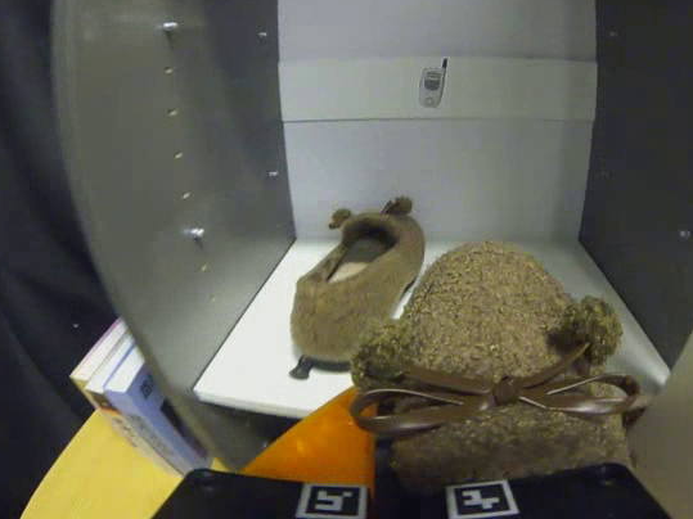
Prompt: What distance separates the open shoe cabinet seen at (181, 103) from the camera (inches)?
Response: Around 10.2 inches.

Prompt: I need the actual distance from the point at (274, 231) to the matching slipper seen at (358, 287), not the on-screen one. Answer in inches.
Response: Around 7.1 inches.

Prompt: So how far away from us is the point at (392, 30) in this picture (inches)?
Response: Around 14.1 inches.

Prompt: Distance, the point at (359, 185) to the open shoe cabinet seen at (181, 103) (inches)?
Response: Around 9.5 inches.

Prompt: How far is the point at (229, 86) located from the point at (269, 59) (inches)?
Response: Around 3.6 inches.

Prompt: how far apart the point at (494, 166) and the point at (172, 18)
Answer in inches.
Response: Around 13.6 inches.

Prompt: Is the point at (229, 86) farther from the camera than the point at (269, 59), or is it the other way around?
Response: The point at (269, 59).

Prompt: 30 inches: is the matching slipper seen at (358, 287) farther than that from the camera? Write 1 for yes and 0 for no.
Response: 0

